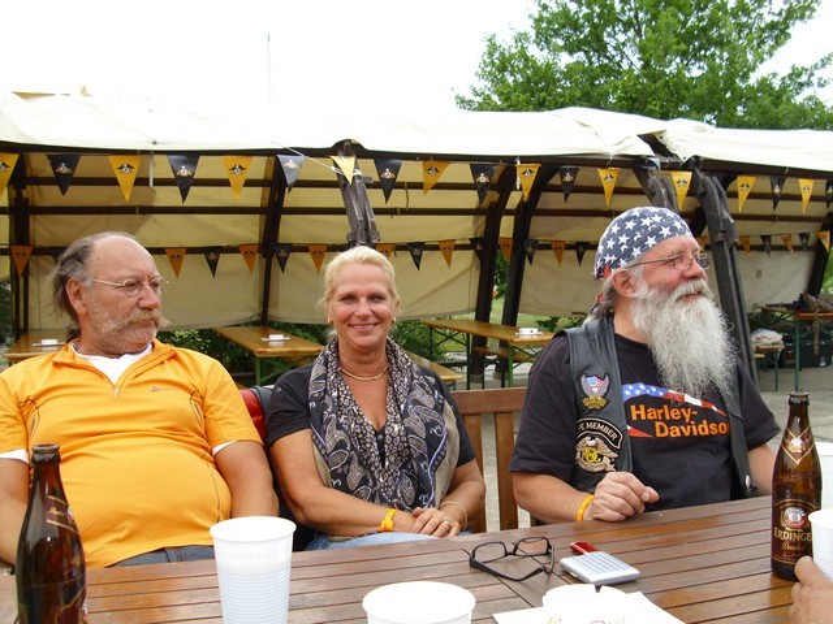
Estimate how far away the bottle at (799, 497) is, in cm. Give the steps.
Opposite edges: (798, 392), (795, 580)
Real size ≈ 27.2 cm
Size in pixels = √((798 - 795)² + (580 - 392)²) = 188 px
Focal length ≈ 840 px
Distance = focal length · real size / size in pixels = 840 · 27.2 / 188 = 121.5 cm
